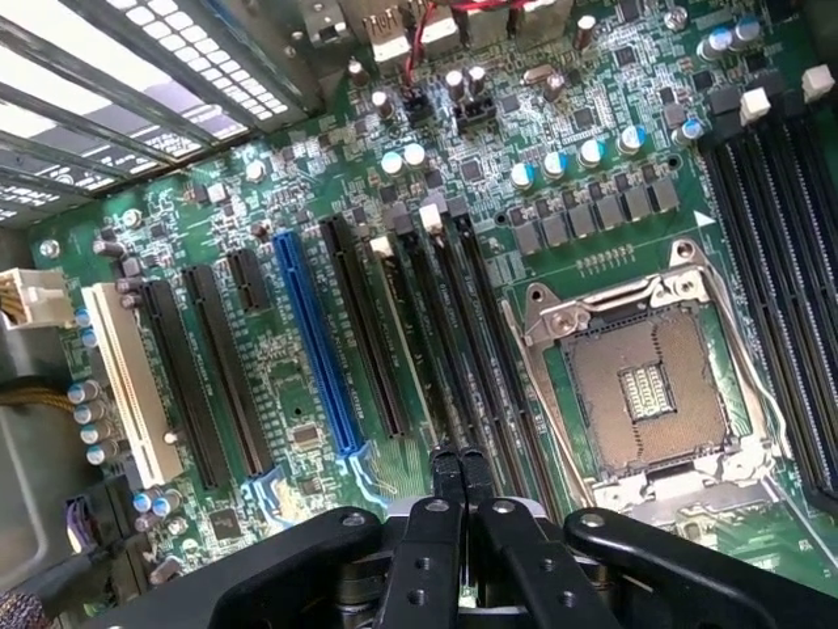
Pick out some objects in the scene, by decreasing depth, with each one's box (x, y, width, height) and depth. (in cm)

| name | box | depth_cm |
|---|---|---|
| cylindrical capacitor | [67, 380, 34, 25] | 21.7 |
| cylindrical capacitor | [86, 439, 33, 26] | 21.6 |
| cylindrical capacitor | [92, 240, 35, 18] | 20.9 |
| black PCIe slot | [140, 280, 90, 209] | 20.8 |
| white PCI slot | [82, 283, 101, 204] | 20.7 |
| black PCIe slot | [182, 266, 92, 211] | 20.6 |
| black RAM slot | [227, 249, 44, 63] | 20.3 |
| blue PCIe slot | [272, 231, 92, 226] | 20.0 |
| black PCIe slot | [431, 233, 95, 262] | 19.9 |
| black PCIe slot | [319, 215, 91, 223] | 19.8 |
| cylindrical capacitor | [347, 59, 24, 29] | 19.3 |
| cylindrical capacitor | [371, 90, 23, 31] | 19.1 |
| cylindrical capacitor | [542, 151, 26, 29] | 18.7 |
| cylindrical capacitor | [445, 69, 20, 32] | 18.7 |
| cylindrical capacitor | [617, 126, 30, 29] | 18.3 |
| cylindrical capacitor | [672, 118, 32, 27] | 18.0 |
| cylindrical capacitor | [574, 14, 23, 37] | 18.0 |
| cylindrical capacitor | [697, 26, 36, 36] | 17.9 |
| cylindrical capacitor | [729, 14, 33, 38] | 17.8 |

